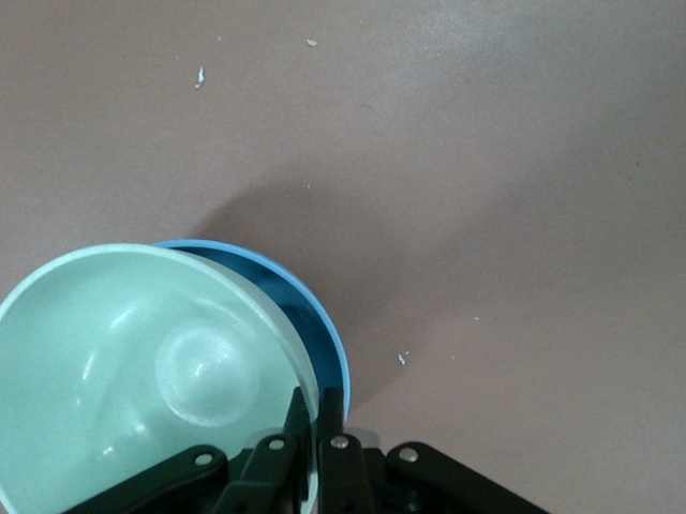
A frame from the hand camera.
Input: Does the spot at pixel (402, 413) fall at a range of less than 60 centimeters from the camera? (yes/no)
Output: Yes
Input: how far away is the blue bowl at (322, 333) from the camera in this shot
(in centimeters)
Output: About 21.5 centimeters
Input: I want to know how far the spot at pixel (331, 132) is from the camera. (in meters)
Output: About 0.218 meters
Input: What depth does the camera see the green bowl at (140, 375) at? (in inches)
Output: About 7.8 inches
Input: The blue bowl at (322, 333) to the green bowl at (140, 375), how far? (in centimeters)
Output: About 8.9 centimeters
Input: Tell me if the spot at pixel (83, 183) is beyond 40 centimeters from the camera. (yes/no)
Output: No
